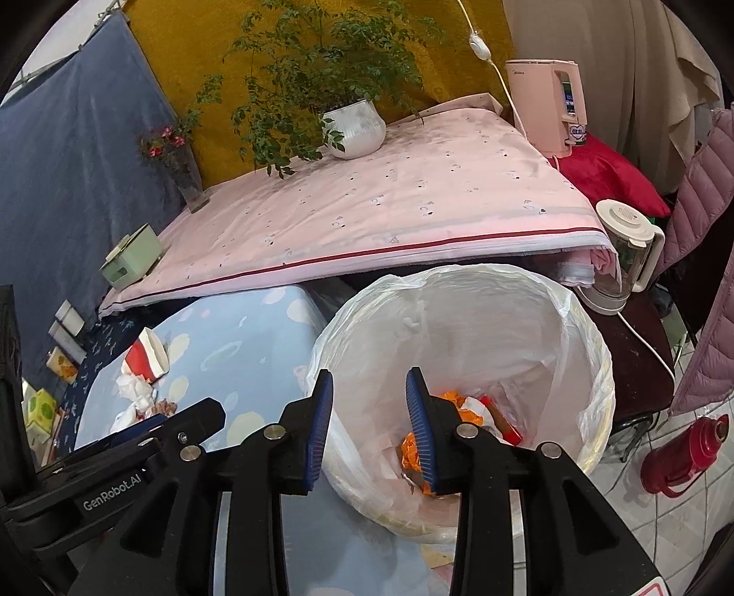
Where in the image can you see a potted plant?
(355,123)

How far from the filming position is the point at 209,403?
0.129 m

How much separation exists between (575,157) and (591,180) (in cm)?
7.3

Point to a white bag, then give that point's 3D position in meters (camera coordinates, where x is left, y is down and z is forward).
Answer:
(592, 358), at (-0.175, 0.039, 0.170)

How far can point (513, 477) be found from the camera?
2.46 inches

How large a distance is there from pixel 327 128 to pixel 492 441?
2.233 feet

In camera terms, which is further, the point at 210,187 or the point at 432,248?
the point at 210,187

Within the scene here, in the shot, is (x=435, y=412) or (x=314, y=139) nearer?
(x=435, y=412)

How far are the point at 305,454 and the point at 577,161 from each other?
0.728 metres

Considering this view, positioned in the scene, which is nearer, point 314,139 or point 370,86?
point 370,86

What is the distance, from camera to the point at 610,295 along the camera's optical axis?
433mm

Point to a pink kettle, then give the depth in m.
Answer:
(545, 107), 0.415 m

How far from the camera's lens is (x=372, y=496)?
15.8cm

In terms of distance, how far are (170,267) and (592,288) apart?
0.914 meters

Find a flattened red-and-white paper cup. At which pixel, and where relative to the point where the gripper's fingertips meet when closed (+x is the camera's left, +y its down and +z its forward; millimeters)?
(149, 355), offset (342, 37, 213)

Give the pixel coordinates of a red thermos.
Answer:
(683,453)

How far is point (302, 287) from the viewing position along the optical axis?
0.391m

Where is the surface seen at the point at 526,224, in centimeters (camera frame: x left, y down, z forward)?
(-17.2, -9.1, 26.7)

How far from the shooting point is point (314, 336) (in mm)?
323

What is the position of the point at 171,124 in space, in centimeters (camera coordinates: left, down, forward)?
(76.4, -71.3, 72.5)

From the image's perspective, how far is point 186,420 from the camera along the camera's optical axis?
0.108 meters

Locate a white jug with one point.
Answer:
(626, 261)

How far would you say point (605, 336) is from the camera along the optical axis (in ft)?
1.412
